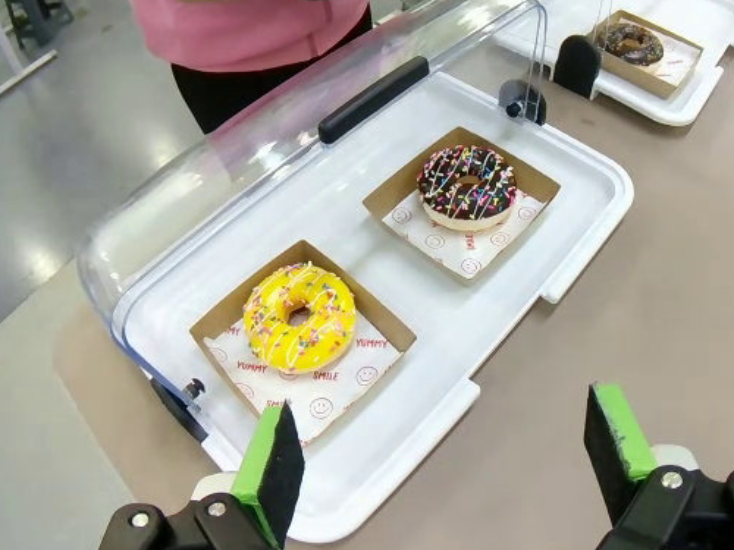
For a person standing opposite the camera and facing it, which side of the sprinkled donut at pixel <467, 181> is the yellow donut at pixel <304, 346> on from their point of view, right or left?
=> Right
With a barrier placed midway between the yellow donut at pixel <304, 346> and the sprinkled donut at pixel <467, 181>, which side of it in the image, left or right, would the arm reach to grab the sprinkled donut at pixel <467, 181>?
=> Right
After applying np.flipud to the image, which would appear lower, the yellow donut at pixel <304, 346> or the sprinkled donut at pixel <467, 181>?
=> The sprinkled donut
